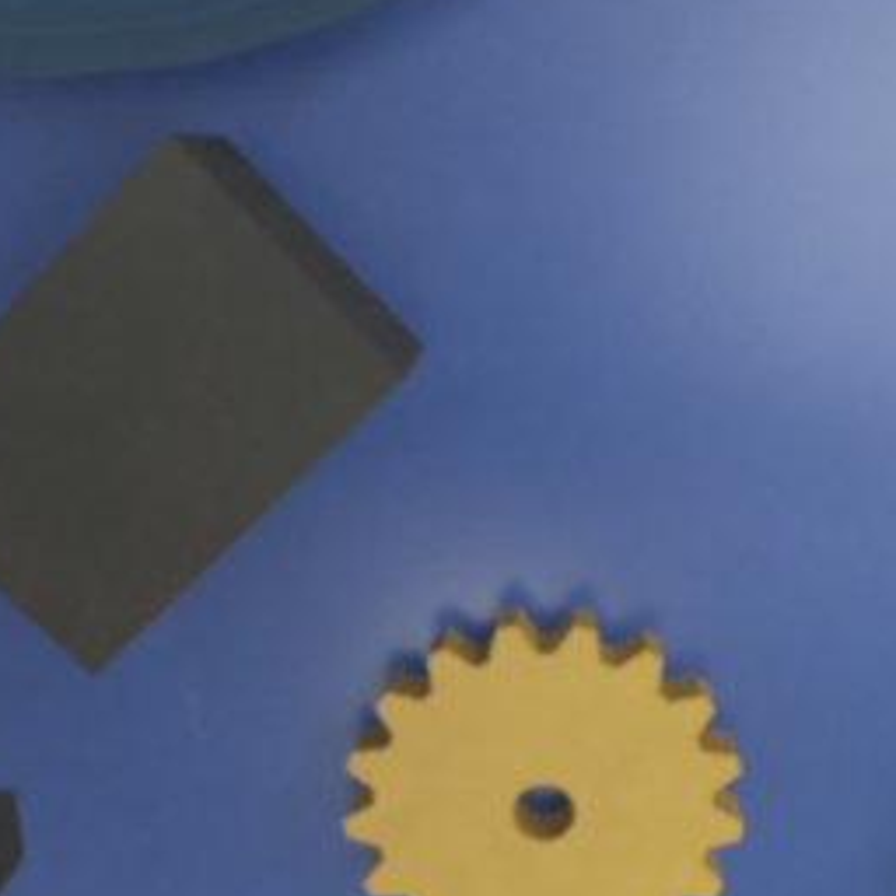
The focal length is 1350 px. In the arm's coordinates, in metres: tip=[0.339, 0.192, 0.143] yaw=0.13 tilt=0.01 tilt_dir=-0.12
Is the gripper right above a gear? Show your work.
Gear: at (516, 740)
Where the gripper would land: (571, 598)
Offset right in the picture ≈ -0.007 m
Offset up in the picture ≈ -0.017 m
Picture right, in the arm's axes = (cos(yaw), sin(yaw)) = (cos(0.13), sin(0.13)) = (0.992, 0.130)
Picture up, in the arm's axes = (-sin(yaw), cos(yaw)) = (-0.130, 0.992)
Move = offset right × picture right + offset up × picture up = -0.007 × (0.992, 0.130) + (-0.017) × (-0.130, 0.992) = (-0.005, -0.018) m
New position = tip + move = (0.339, 0.192) + (-0.005, -0.018) = (0.334, 0.174) m
Distance to move = √((-0.005)² + (-0.018)²) = 0.019 m
Lined up (within 0.02 m)? 0.019 < 0.02, so yes
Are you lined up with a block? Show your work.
Block: at (145, 397)
Where the gripper would land: (571, 598)
Offset right in the picture ≈ -0.045 m
Offset up in the picture ≈ 0.031 m
Picture right, in the arm's axes = (cos(yaw), sin(yaw)) = (cos(0.13), sin(0.13)) = (0.992, 0.130)
Picture up, in the arm's axes = (-sin(yaw), cos(yaw)) = (-0.130, 0.992)
Move = offset right × picture right + offset up × picture up = -0.045 × (0.992, 0.130) + 0.031 × (-0.130, 0.992) = (-0.049, 0.025) m
New position = tip + move = (0.339, 0.192) + (-0.049, 0.025) = (0.290, 0.217) m
Distance to move = √((-0.049)² + 0.025²) = 0.055 m
Lined up (within 0.02 m)? 0.055 ≥ 0.02, so no
